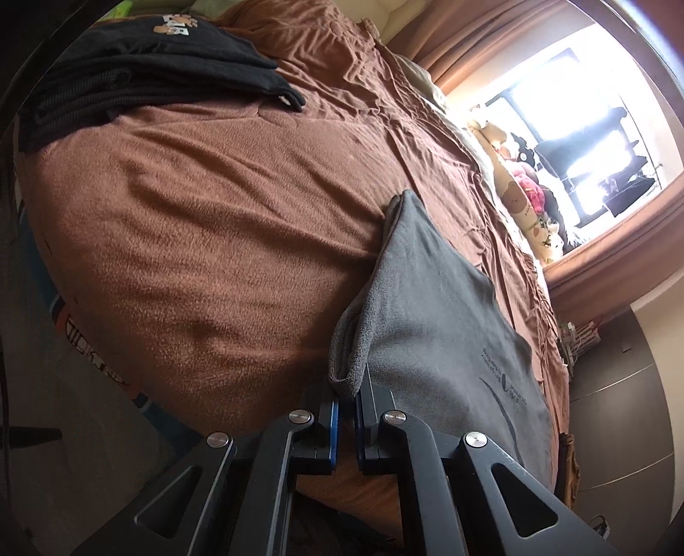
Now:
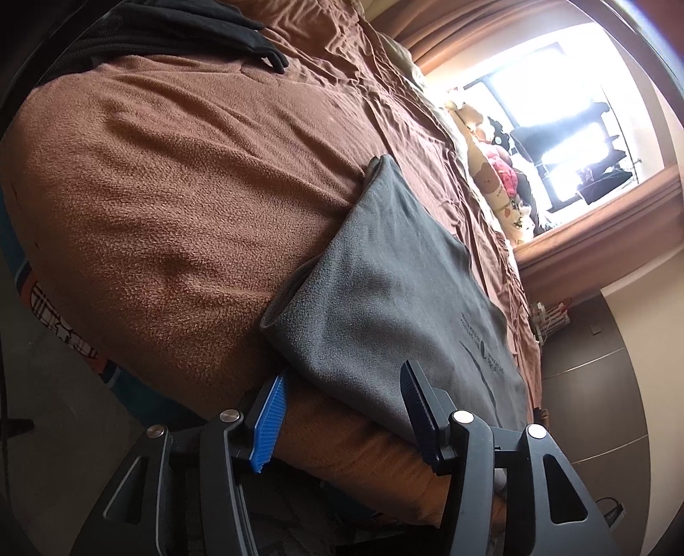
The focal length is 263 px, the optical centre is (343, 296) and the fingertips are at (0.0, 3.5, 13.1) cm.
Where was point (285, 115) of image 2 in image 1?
[304, 160]
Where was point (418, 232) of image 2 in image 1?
[439, 270]
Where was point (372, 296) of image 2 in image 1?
[394, 345]
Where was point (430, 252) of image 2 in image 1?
[452, 289]
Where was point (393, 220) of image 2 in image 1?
[415, 262]
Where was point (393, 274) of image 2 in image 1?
[417, 319]
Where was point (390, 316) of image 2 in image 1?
[410, 363]
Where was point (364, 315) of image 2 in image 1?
[388, 364]
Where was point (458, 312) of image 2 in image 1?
[479, 348]
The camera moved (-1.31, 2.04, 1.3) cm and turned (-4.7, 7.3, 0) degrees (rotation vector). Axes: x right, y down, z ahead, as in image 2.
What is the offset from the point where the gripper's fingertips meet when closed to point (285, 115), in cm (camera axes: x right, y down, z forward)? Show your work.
Same point in image 1: (304, 160)
Lens distortion: too large to triangulate
Depth ≈ 20.9 cm
Right of the camera ≈ -5.6 cm
Down from the camera ≈ -17.8 cm
From the fingertips = (right, down, depth) - fingertips = (-5.6, -17.8, 20.9) - (0.0, 3.5, 13.1) = (-5.6, -21.3, 7.8) cm
Is that point where the fingertips would close? no
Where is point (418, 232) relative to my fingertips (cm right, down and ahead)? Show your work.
Same point in image 1: (439, 270)
Lens distortion: too large to triangulate
Depth ≈ 28.4 cm
Right of the camera ≈ 8.5 cm
Down from the camera ≈ -7.3 cm
From the fingertips = (right, down, depth) - fingertips = (8.5, -7.3, 28.4) - (0.0, 3.5, 13.1) = (8.5, -10.8, 15.3) cm
Is that point where the fingertips would close? no
